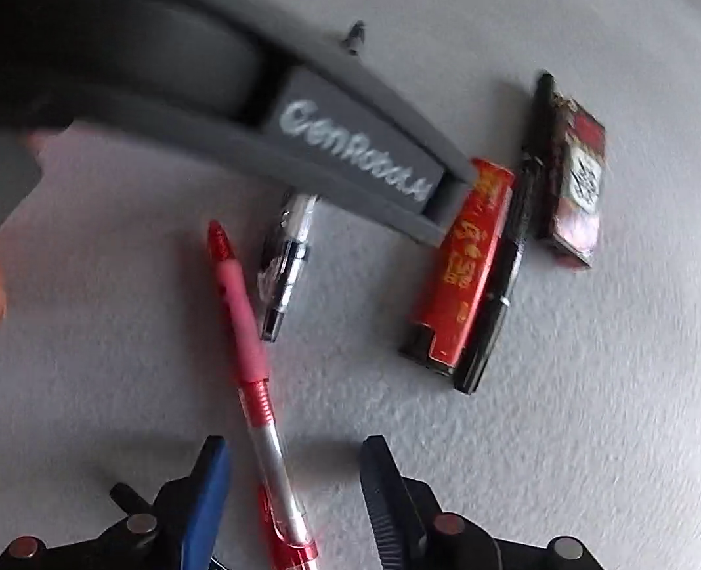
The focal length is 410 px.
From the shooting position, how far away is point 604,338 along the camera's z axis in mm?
139

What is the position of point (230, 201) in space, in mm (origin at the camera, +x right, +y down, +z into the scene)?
(-44, -32, 144)

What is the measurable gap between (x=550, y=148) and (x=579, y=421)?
10.6 centimetres

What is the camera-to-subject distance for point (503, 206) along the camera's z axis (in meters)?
0.14

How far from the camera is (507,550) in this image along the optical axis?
0.229 feet

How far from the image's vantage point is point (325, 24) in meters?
0.17

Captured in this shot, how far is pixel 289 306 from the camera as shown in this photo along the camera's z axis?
13.6 cm

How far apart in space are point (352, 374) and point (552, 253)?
3.57 inches

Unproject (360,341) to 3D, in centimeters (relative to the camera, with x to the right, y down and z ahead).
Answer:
(0.3, 1.9, 13.4)

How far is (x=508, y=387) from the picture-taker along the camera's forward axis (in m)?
0.13

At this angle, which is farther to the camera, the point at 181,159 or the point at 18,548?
the point at 181,159

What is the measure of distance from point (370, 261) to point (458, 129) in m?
0.07

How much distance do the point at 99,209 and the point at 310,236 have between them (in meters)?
0.09

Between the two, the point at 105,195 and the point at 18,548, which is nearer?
the point at 18,548

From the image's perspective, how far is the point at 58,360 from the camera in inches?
5.02

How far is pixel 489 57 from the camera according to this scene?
0.550 feet

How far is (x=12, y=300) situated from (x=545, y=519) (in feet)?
0.78

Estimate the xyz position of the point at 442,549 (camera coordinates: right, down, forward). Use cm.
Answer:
(2.1, 5.2, 6.9)

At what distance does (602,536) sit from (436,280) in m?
0.13

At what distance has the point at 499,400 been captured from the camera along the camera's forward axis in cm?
13.2
